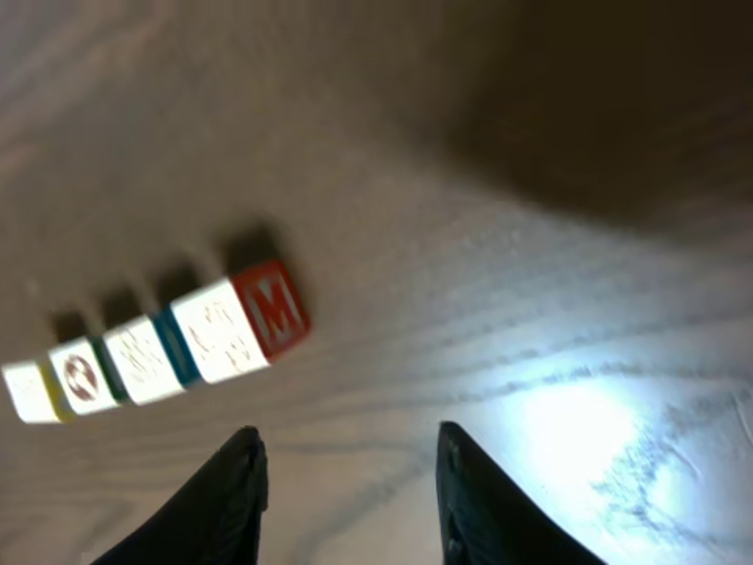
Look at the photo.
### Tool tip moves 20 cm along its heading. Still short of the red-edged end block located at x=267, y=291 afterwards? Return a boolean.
false

